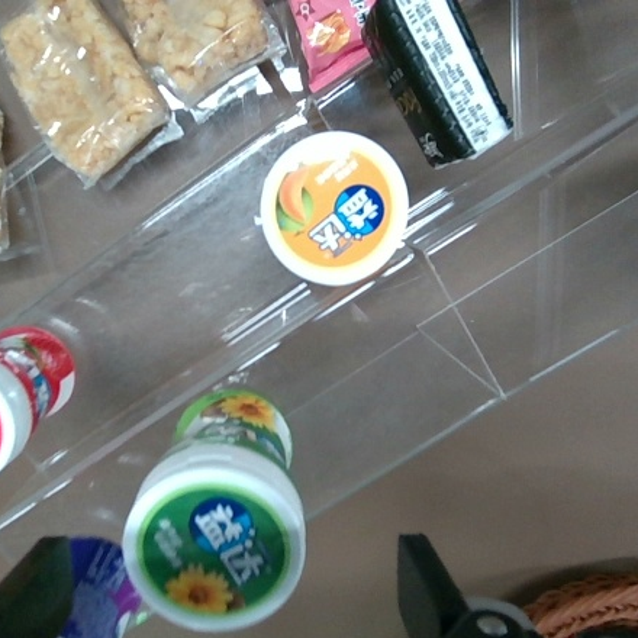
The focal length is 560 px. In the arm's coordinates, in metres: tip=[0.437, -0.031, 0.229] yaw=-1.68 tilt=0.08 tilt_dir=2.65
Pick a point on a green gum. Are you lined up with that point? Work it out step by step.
Green gum: pixel (215, 537)
Where the gripper would land: (242, 524)
Offset right in the picture ≈ -0.009 m
Offset up in the picture ≈ -0.004 m
Picture right, in the arm's axes = (cos(yaw), sin(yaw)) = (cos(-1.68), sin(-1.68)) = (-0.109, -0.994)
Picture up, in the arm's axes = (-sin(yaw), cos(yaw)) = (0.994, -0.109)
Move = offset right · picture right + offset up · picture up = -0.009 · (-0.109, -0.994) + (-0.004) · (0.994, -0.109) = (-0.003, 0.009) m
Target = tip + move = (0.437, -0.031) + (-0.003, 0.009) = (0.434, -0.022) m
Length of the move = √((-0.003)² + 0.009²) = 0.009 m
Lined up (within 0.02 m)? 0.009 < 0.02, so yes
